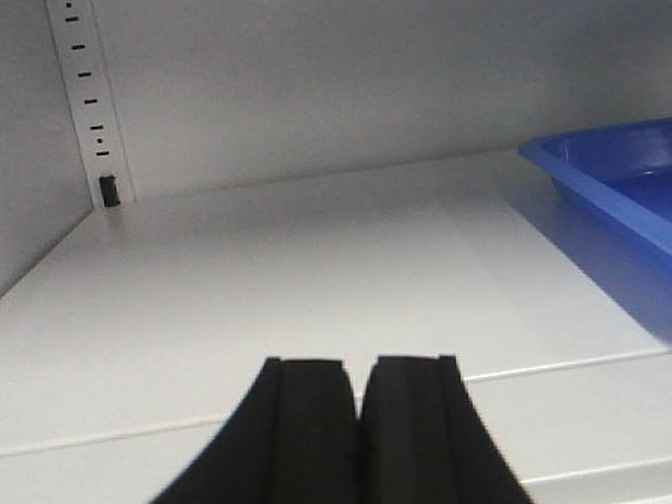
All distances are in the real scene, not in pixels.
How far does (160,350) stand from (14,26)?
27.5 centimetres

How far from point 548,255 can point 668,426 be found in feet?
0.461

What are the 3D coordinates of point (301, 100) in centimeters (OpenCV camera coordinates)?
(-2.6, -11.5, 56.3)

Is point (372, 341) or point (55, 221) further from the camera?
point (55, 221)

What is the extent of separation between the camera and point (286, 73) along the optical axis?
0.556m

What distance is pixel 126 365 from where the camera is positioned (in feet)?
0.976

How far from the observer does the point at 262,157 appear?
57.5 centimetres

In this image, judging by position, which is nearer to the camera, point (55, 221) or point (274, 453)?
point (274, 453)

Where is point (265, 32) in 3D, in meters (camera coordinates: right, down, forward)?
(-0.052, -0.162, 0.546)

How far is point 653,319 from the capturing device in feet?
0.874

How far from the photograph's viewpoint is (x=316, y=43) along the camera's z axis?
0.551 metres

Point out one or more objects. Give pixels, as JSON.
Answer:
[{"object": "tray", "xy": [651, 213]}]

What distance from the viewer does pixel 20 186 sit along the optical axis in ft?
1.468

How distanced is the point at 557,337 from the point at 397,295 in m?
0.080

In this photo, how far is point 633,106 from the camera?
1.898 feet

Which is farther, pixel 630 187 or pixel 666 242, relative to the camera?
pixel 630 187

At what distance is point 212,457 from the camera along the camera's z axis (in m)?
0.094

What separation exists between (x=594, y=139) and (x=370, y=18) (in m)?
0.200
